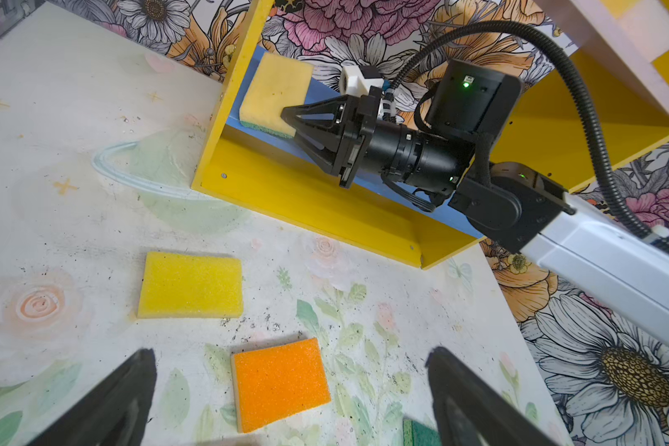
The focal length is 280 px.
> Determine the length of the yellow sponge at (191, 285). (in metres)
0.113 metres.
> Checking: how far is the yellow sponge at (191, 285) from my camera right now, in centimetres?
33.1 centimetres.
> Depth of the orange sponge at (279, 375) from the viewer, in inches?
12.8 inches.
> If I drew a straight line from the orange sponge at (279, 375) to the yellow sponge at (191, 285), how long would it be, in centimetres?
14.3 centimetres.
